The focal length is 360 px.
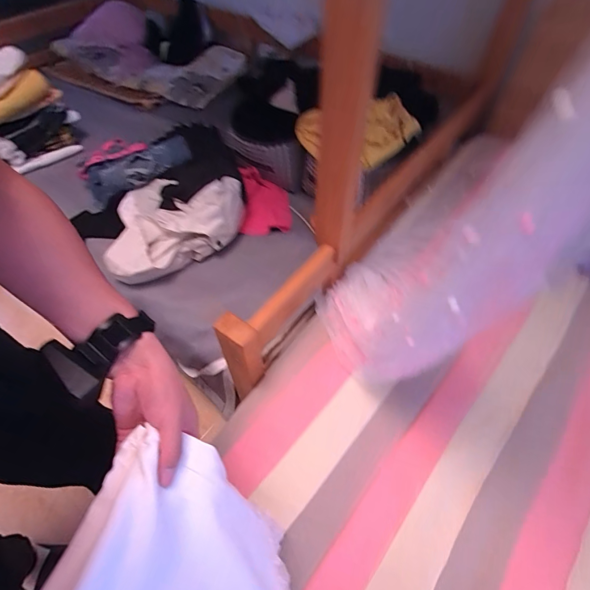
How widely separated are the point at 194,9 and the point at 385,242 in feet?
4.81

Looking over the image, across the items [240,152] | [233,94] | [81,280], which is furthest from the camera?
[233,94]

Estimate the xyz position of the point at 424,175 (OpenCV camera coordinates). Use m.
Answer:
(0.377, -0.347, 1.039)

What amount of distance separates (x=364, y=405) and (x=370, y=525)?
0.648ft

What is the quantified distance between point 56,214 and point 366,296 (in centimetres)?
59.7

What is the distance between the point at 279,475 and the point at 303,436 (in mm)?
80

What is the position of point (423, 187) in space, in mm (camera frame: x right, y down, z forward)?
(383, -319, 1058)

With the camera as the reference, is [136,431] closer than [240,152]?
Yes

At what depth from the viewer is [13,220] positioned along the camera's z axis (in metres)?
0.33

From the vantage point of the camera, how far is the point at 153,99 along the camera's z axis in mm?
1429

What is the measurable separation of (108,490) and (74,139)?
1373 millimetres

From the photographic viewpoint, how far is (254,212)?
3.535 ft

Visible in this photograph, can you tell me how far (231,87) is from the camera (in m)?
1.41

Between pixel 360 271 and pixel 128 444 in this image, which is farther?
pixel 360 271

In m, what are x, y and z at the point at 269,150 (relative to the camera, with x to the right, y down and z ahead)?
(-0.075, -0.422, 1.043)

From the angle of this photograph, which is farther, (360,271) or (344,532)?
(360,271)

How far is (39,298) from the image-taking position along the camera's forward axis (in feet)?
1.17

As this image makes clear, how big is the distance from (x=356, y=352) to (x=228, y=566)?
0.44 metres

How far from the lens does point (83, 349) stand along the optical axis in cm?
35.0

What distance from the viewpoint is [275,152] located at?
3.424 ft

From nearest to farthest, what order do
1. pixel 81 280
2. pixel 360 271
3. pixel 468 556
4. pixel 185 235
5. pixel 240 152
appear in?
pixel 81 280, pixel 468 556, pixel 360 271, pixel 185 235, pixel 240 152

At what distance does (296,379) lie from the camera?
29.33 inches

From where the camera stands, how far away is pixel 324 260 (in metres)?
0.76
